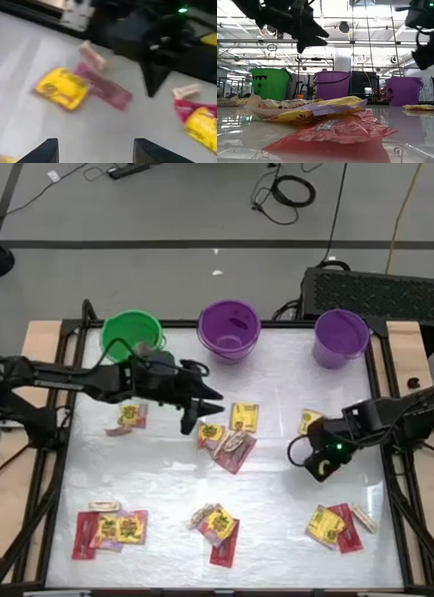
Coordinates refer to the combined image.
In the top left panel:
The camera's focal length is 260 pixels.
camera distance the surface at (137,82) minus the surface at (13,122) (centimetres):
18.5
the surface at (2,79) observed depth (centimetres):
38.5
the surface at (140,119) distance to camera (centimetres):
44.0
